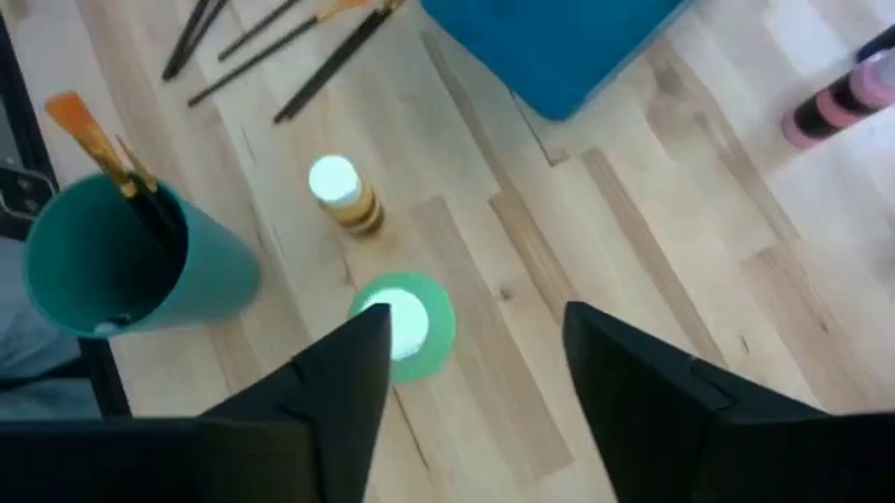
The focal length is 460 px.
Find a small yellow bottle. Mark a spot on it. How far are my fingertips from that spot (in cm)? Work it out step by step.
Where the fingertips would meet: pixel (489, 325), depth ≈ 10.9 cm
Small yellow bottle: pixel (343, 193), depth ≈ 25.6 cm
Ahead = object depth - fingertip depth = 25.6 - 10.9 = 14.7 cm
Right of the fingertips ≈ -6.8 cm
Down from the fingertips ≈ -4.9 cm
Straight-line distance = sqrt(ahead^2 + right^2 + down^2) = sqrt(14.7^2 + (-6.8)^2 + (-4.9)^2) = 16.9 cm
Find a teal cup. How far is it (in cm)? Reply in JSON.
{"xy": [104, 277], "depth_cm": 25.9}
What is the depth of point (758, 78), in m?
0.369
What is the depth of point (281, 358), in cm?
33.5
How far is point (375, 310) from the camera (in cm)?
9.9
